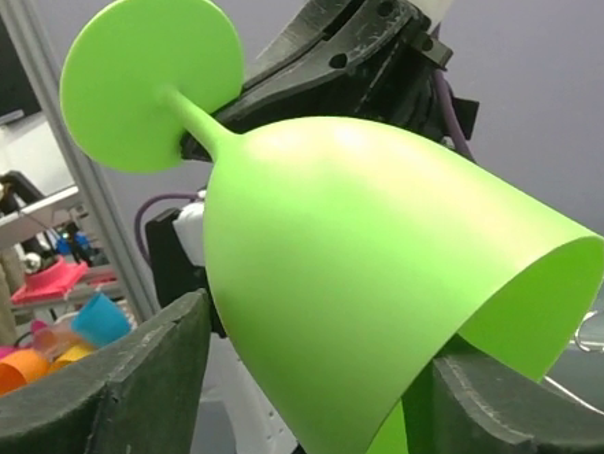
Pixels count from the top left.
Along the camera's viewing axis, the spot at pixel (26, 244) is 1.59 m out.
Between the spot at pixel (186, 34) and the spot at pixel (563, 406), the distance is 0.19 m.
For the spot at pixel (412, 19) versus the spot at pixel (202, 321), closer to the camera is the spot at pixel (202, 321).
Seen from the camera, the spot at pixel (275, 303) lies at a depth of 0.13 m.
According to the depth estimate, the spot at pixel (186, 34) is 0.22 m from the camera.
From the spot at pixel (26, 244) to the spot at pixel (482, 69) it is 1.29 m.
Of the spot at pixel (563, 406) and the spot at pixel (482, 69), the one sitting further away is the spot at pixel (482, 69).
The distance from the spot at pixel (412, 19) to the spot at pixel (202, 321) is 0.19 m.
